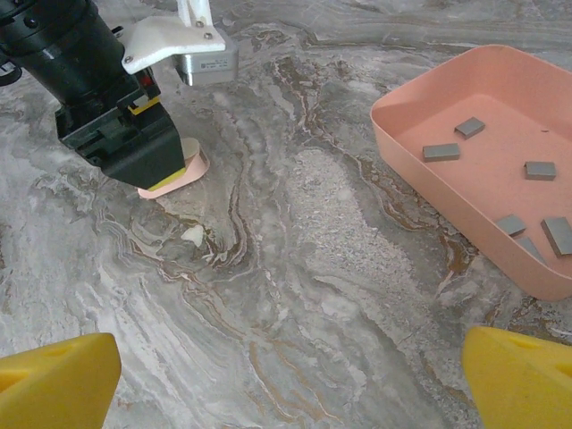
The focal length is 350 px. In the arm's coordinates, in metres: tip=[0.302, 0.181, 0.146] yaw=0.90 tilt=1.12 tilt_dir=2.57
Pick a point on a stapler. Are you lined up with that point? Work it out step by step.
Stapler: at (174, 179)
Going straight down, the gripper lands at: (339, 418)
Error right in the picture ≈ -0.110 m
Error up in the picture ≈ 0.166 m
Picture right, in the arm's axes = (cos(yaw), sin(yaw)) = (cos(0.90), sin(0.90)) = (0.622, 0.783)
Picture up, in the arm's axes = (-sin(yaw), cos(yaw)) = (-0.783, 0.622)
Move = error right × picture right + error up × picture up = -0.110 × (0.622, 0.783) + 0.166 × (-0.783, 0.622) = (-0.198, 0.017) m
Goal = tip + move = (0.302, 0.181) + (-0.198, 0.017) = (0.104, 0.198) m
Length of the move = √((-0.198)² + 0.017²) = 0.199 m
Lined up (within 0.02 m)? 0.199 ≥ 0.02, so no
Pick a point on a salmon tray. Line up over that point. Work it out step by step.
Salmon tray: at (402, 134)
Going straight down, the gripper lands at: (339, 418)
Error right in the picture ≈ 0.077 m
Error up in the picture ≈ 0.208 m
Picture right, in the arm's axes = (cos(yaw), sin(yaw)) = (cos(0.90), sin(0.90)) = (0.622, 0.783)
Picture up, in the arm's axes = (-sin(yaw), cos(yaw)) = (-0.783, 0.622)
Move = error right × picture right + error up × picture up = 0.077 × (0.622, 0.783) + 0.208 × (-0.783, 0.622) = (-0.115, 0.190) m
Goal = tip + move = (0.302, 0.181) + (-0.115, 0.190) = (0.187, 0.371) m
Length of the move = √((-0.115)² + 0.190²) = 0.222 m
Lined up before the move (within 0.02 m)? 0.222 ≥ 0.02, so no
